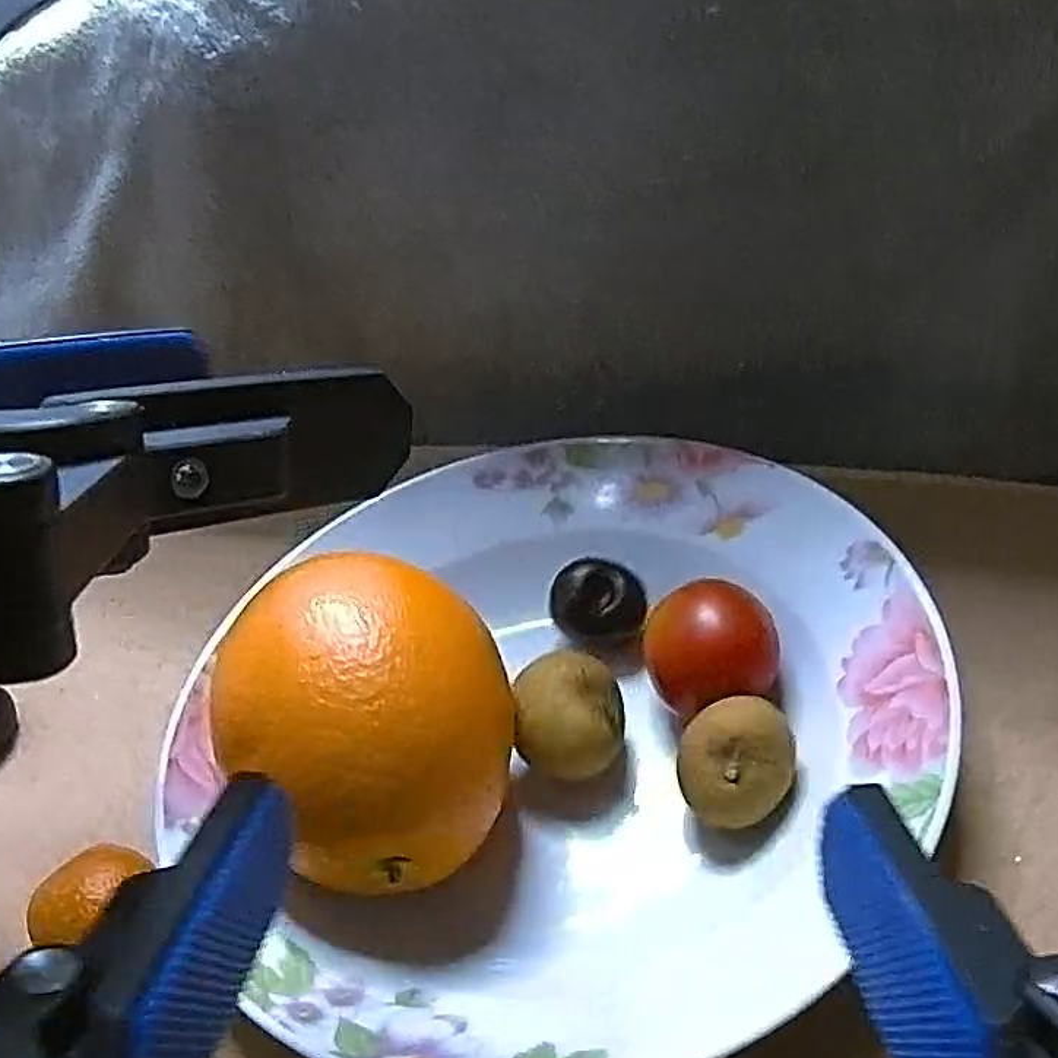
[request] Keeping the dark fruit located at (595,595) visible while masking the small orange located at (360,681), from which side of the image should a card slide in: left or right?
[reply] left
[request] Is the tan-brown round fruit located at (741,741) less or more of a hazard to an arm working on the left side of the view than to one on the right?
[reply] less
[request] If the picture stays fixed, which way must the frame move to put the red cherry tomato located at (708,642) in the centre, right or left?
[reply] right
[request] Does nudging the small orange located at (360,681) toward the right edge of the picture mean closing in on the red cherry tomato located at (708,642) sideways?
[reply] yes
